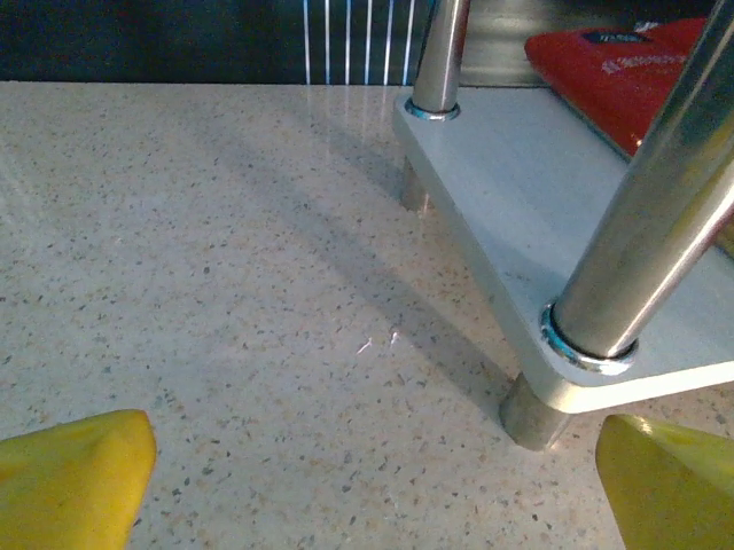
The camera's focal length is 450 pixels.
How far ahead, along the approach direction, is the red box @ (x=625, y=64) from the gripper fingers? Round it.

About 0.20 meters along the axis.

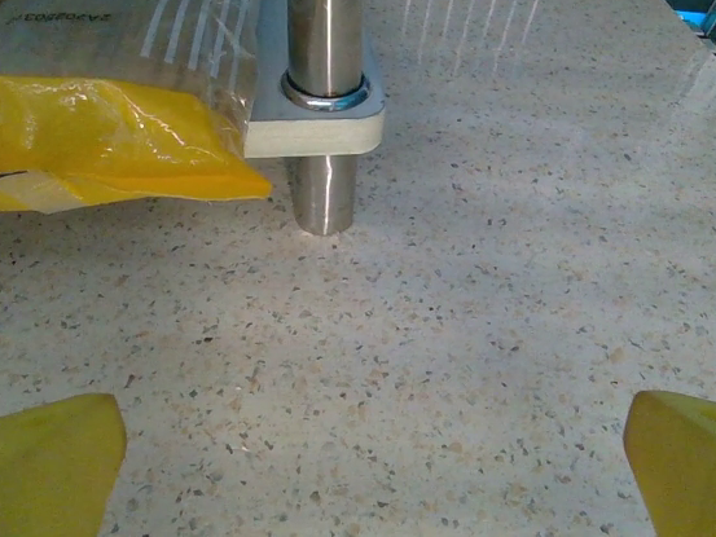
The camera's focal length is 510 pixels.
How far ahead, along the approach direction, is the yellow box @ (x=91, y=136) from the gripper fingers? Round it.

About 0.04 meters along the axis.

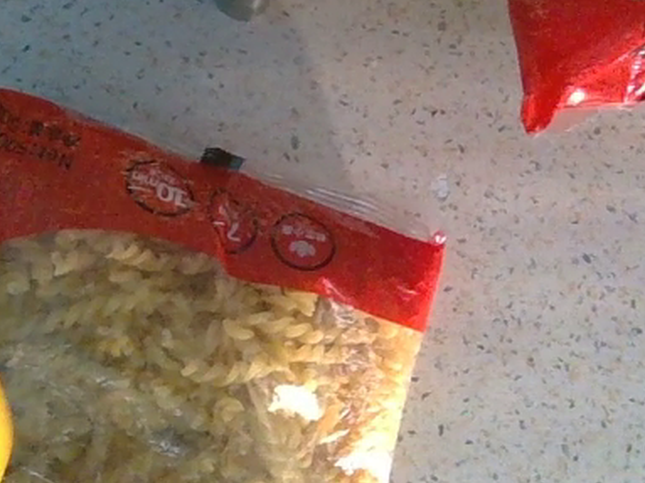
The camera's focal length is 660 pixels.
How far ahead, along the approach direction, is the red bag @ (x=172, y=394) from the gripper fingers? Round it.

About 0.07 meters along the axis.

